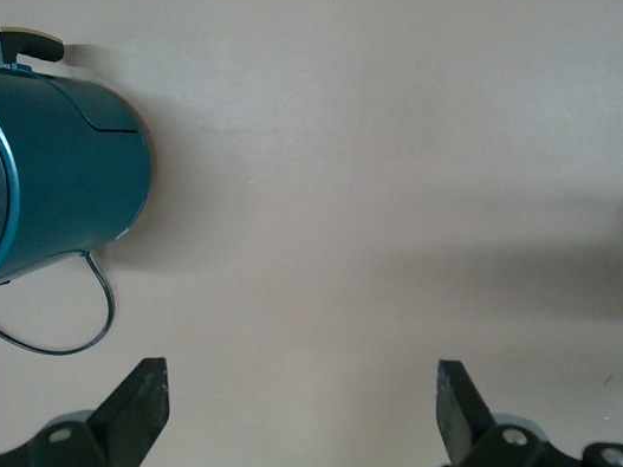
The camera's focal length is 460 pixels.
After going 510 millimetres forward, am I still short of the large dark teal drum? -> No
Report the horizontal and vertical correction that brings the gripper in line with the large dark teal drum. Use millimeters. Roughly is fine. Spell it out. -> Left: two hundred forty-nine millimetres, then up: seventy-seven millimetres
